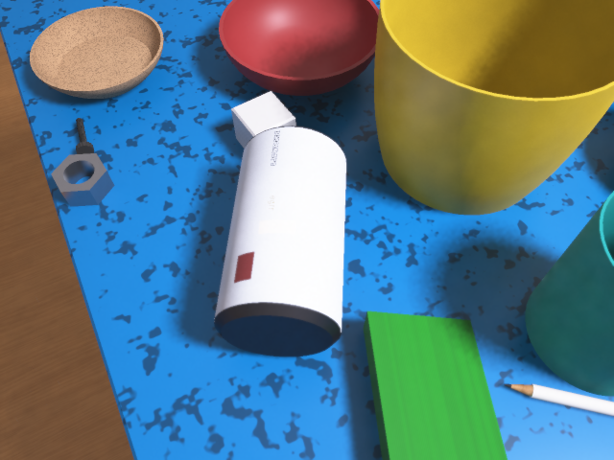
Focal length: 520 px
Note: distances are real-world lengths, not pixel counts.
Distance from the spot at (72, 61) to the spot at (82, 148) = 103 mm
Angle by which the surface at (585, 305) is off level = 89°
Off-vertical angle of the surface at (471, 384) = 69°
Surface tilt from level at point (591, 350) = 89°
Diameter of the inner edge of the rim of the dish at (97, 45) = 99 mm
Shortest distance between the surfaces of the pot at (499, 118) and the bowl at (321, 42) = 20 mm
